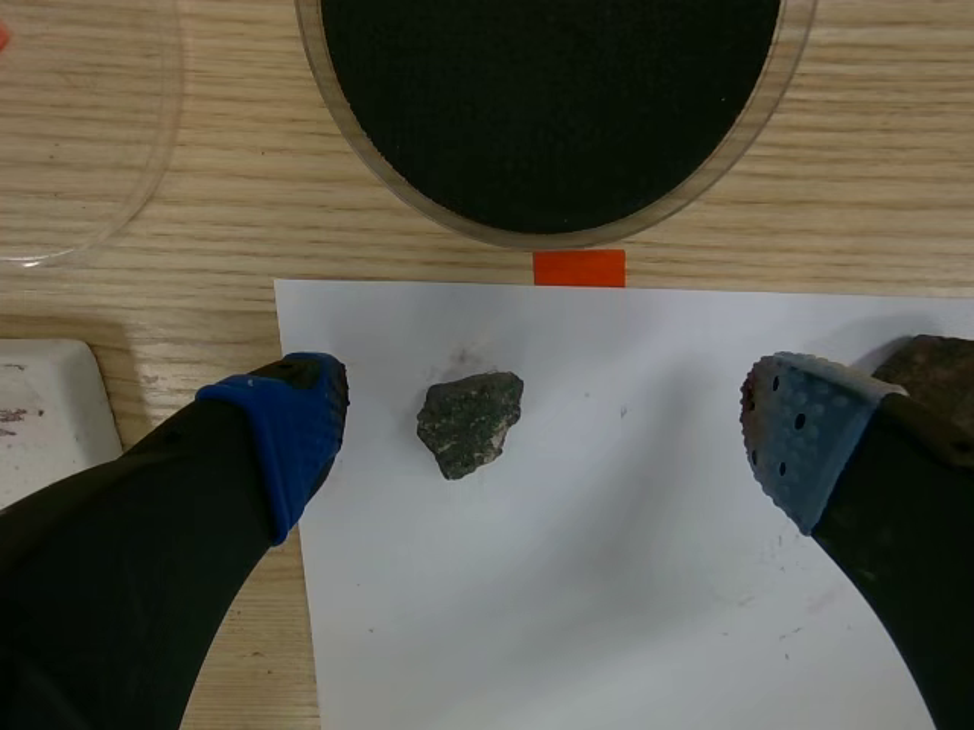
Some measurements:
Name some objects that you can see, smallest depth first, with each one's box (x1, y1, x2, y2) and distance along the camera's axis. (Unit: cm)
1. round black dish: [321, 0, 781, 234], 11.8 cm
2. clear plastic petri dish: [0, 0, 181, 266], 12.0 cm
3. clear plastic petri dish: [295, 0, 817, 249], 12.6 cm
4. dark green rock: [874, 335, 974, 435], 12.8 cm
5. dark green rock: [417, 373, 524, 481], 12.8 cm
6. orange tape piece: [534, 249, 625, 287], 13.2 cm
7. white paper sheet: [277, 281, 974, 730], 16.2 cm

